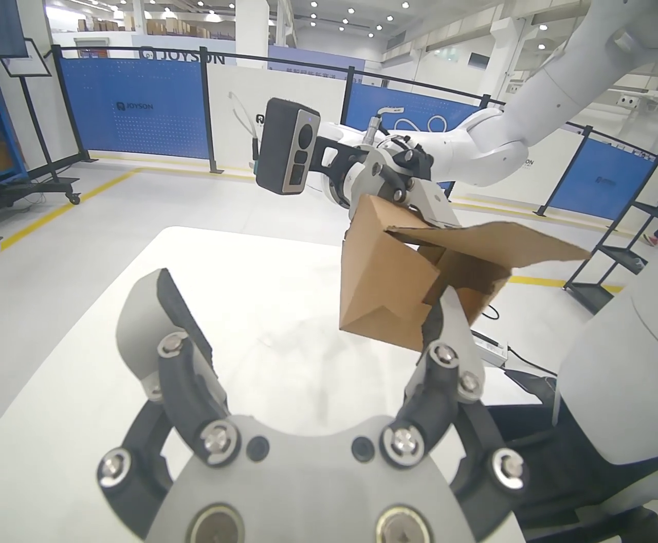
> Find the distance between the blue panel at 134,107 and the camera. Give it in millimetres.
about 2476 millimetres
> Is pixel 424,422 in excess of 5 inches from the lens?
no
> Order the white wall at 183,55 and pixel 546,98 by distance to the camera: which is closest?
pixel 546,98
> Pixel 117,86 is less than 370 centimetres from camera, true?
yes
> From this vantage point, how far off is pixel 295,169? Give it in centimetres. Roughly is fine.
about 20 centimetres
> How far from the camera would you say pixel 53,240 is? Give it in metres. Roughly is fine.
about 1.49 metres
